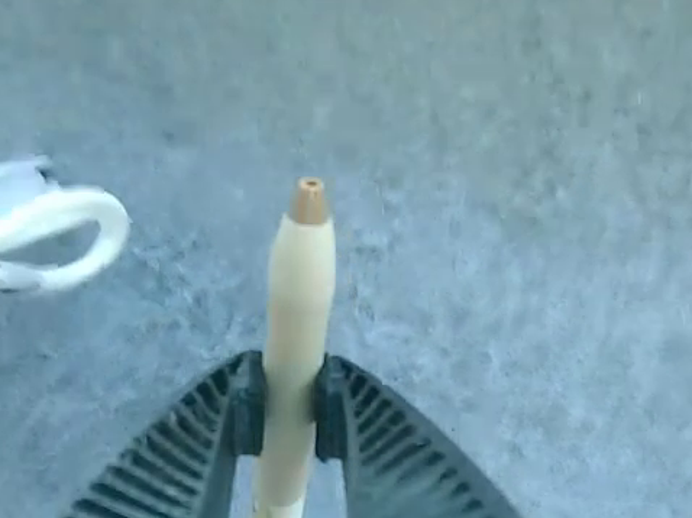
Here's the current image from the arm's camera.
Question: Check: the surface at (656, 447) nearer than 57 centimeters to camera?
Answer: Yes.

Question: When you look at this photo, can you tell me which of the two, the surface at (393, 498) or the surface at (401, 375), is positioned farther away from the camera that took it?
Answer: When the surface at (393, 498) and the surface at (401, 375) are compared by camera distance, the farther is the surface at (401, 375).

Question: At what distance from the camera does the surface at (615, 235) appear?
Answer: The surface at (615, 235) lies at roughly 26.7 centimeters from the camera.

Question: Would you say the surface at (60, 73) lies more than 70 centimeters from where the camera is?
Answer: No.

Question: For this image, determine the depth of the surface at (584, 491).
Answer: From where the picture was taken, the surface at (584, 491) is about 24.2 centimeters away.

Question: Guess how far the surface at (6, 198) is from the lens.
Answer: In this image, the depth of the surface at (6, 198) is roughly 29.2 centimeters.

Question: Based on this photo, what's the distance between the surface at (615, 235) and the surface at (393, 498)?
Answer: Measured point to point, the surface at (615, 235) and the surface at (393, 498) are 20.8 centimeters apart.

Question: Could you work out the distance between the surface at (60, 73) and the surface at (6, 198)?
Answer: Going straight from the surface at (60, 73) to the surface at (6, 198) covers 7.5 centimeters.

